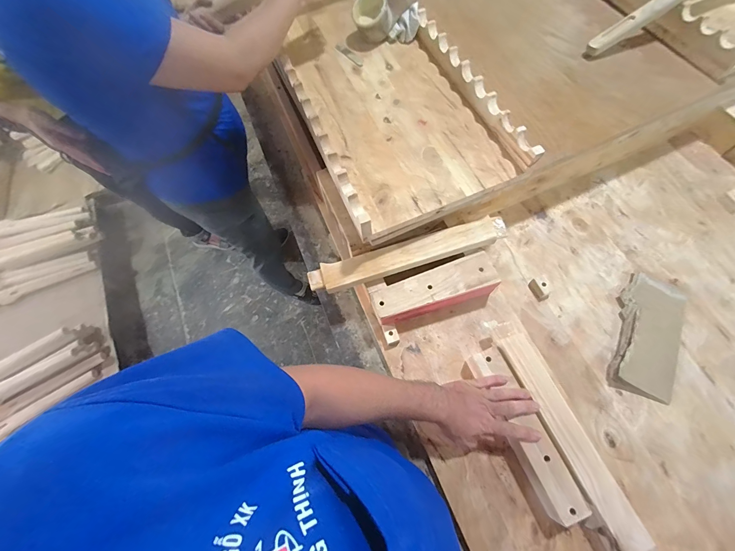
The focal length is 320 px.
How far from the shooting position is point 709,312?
665 mm

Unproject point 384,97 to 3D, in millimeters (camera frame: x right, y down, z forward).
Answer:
(38, -382, 698)

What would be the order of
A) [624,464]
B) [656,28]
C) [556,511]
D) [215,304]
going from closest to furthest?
[556,511]
[624,464]
[656,28]
[215,304]

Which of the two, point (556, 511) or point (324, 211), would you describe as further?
point (324, 211)

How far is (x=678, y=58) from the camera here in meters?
0.73

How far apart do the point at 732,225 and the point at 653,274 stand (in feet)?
0.83

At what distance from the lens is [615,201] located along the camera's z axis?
772mm

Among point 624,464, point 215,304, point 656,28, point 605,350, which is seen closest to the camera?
point 624,464

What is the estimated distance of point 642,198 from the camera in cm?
77.4

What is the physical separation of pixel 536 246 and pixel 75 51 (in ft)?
3.27

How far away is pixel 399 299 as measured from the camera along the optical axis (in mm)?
632

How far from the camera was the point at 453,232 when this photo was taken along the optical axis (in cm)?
64.5

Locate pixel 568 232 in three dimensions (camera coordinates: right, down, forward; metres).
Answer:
(0.463, -0.100, 0.748)

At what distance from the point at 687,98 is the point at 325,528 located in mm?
1007

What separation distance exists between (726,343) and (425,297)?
23.83 inches

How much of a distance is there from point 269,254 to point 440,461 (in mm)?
824

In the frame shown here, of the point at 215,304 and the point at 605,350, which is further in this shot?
the point at 215,304

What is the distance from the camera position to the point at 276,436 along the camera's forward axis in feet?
0.74

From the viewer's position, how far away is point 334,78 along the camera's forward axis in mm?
714

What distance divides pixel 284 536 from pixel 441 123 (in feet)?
2.28

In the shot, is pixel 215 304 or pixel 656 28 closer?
pixel 656 28

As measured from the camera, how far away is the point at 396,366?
652 mm

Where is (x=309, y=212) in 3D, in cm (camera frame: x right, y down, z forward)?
(-14.7, -16.1, 82.5)
